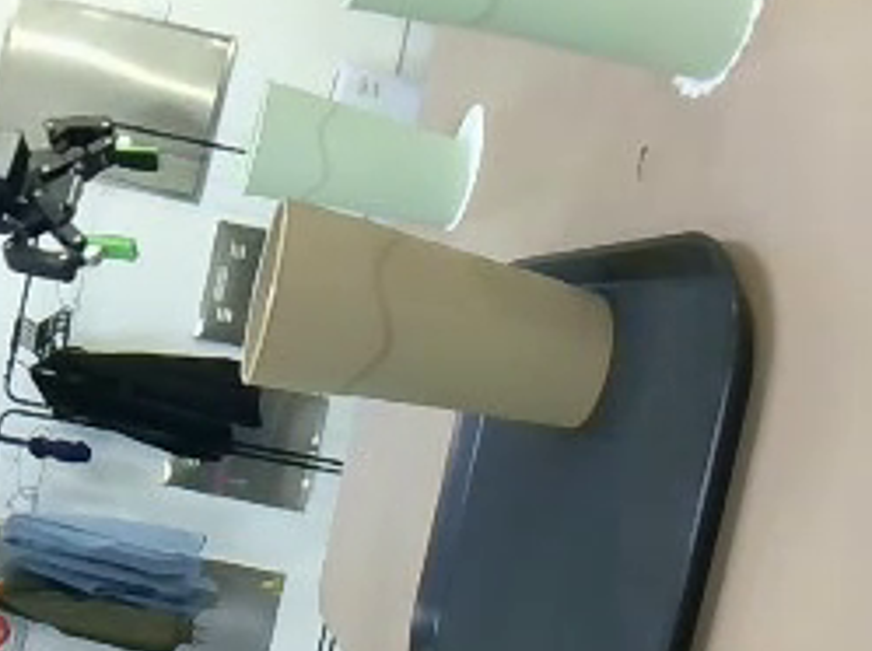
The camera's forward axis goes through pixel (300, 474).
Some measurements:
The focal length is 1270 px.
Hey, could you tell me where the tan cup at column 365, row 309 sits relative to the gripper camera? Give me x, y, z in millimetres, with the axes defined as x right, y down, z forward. 26, -73, 531
